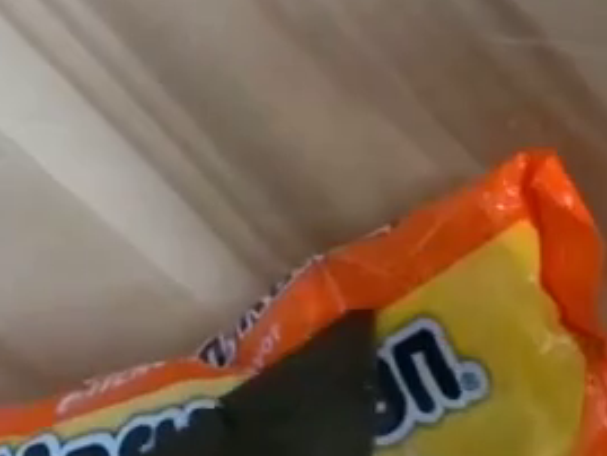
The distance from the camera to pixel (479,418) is 9.4cm.
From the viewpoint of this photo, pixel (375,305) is 9.9cm away.
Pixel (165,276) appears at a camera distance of 13.9cm.
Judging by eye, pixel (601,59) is 10.0cm from the camera.
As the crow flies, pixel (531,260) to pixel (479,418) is 2.2cm.
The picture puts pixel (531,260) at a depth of 9.3cm.
